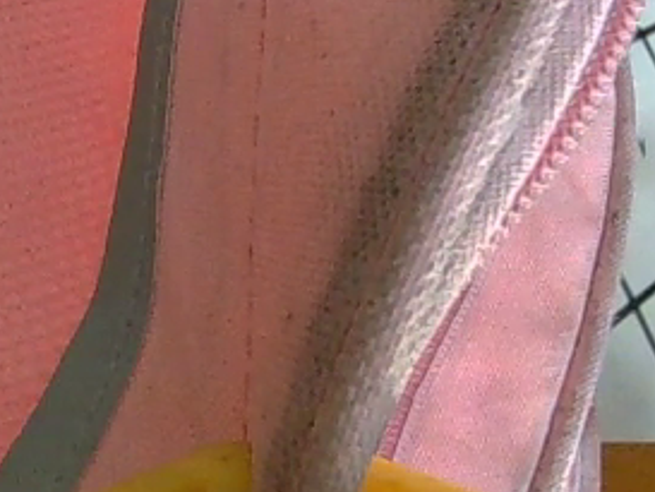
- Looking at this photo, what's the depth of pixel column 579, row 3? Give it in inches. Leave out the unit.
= 3.1
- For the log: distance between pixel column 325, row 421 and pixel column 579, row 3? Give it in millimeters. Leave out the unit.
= 40
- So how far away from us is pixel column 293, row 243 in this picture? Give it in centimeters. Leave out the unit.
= 8.7
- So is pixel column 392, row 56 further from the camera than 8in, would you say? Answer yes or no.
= No
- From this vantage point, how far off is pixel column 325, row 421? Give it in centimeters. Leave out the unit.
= 7.3
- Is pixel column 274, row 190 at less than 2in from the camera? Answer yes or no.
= No
